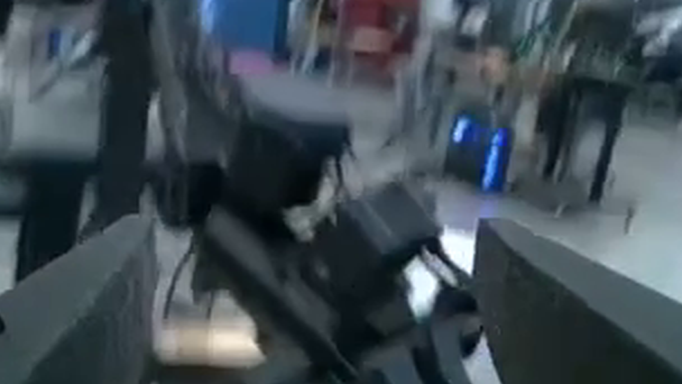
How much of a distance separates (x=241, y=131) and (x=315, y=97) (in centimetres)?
5.5

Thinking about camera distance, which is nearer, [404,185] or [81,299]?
[81,299]

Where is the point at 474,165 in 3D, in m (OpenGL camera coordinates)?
(0.921, 0.203, -5.300)

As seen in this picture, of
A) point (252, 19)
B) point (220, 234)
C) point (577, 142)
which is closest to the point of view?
point (220, 234)

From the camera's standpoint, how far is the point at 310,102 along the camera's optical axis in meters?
0.403

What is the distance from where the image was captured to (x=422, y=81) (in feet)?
17.925

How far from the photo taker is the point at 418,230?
0.361 m

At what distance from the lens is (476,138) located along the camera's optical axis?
526.2 cm

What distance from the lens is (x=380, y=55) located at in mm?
5364

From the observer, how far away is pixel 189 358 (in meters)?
0.806

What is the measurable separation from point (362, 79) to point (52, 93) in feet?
13.649

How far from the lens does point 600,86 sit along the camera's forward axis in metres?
4.955

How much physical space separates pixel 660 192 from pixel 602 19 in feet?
5.147

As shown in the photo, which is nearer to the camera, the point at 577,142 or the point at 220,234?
the point at 220,234

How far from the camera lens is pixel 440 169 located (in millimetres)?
5514

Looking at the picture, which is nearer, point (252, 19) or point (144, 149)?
point (144, 149)

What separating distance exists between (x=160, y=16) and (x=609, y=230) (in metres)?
4.708

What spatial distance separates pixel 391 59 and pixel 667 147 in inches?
91.73

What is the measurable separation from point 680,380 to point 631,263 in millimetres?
4600

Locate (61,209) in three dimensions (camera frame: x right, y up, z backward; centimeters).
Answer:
(-43.0, -2.9, -108.0)

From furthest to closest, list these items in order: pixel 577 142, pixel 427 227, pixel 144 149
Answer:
1. pixel 577 142
2. pixel 144 149
3. pixel 427 227

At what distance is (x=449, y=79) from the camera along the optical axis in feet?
17.967

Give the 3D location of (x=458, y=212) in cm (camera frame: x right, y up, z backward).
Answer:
(73.9, -11.8, -485.8)
